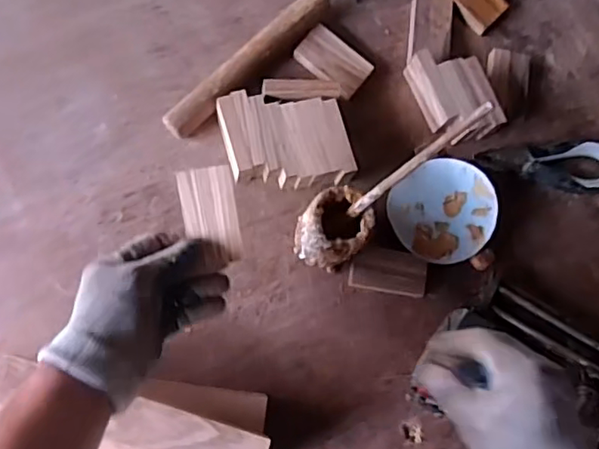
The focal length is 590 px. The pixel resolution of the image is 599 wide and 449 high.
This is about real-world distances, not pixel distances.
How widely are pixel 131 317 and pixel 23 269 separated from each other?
25.0 cm

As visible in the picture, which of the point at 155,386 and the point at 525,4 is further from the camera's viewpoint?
the point at 525,4

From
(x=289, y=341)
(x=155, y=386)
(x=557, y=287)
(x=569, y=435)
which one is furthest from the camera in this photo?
(x=557, y=287)

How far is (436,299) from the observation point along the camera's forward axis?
64.3cm

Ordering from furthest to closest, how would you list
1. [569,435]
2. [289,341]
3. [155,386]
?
[289,341] → [155,386] → [569,435]

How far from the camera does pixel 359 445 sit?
23.71 inches

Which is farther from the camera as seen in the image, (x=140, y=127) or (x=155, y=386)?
(x=140, y=127)

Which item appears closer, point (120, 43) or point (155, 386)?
point (155, 386)

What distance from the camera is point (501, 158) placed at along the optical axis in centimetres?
69.3

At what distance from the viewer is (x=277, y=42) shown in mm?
666

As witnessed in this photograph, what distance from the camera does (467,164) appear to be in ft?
2.177

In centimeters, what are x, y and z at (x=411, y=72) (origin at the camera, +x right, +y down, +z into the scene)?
(12.6, -16.9, 69.6)

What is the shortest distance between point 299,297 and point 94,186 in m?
0.250

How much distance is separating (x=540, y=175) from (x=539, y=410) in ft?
1.124

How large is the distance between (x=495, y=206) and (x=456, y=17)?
9.37 inches

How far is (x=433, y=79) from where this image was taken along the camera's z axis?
2.201 ft

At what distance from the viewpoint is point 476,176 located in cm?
65.9

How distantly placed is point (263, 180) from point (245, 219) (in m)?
0.046

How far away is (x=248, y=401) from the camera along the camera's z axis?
562 mm

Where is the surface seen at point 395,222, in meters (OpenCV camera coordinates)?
(0.106, -0.001, 0.662)

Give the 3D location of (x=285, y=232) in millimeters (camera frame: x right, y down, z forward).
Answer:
(-16, 10, 650)

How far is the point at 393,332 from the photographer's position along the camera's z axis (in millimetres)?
638

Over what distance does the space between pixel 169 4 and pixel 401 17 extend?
266 millimetres
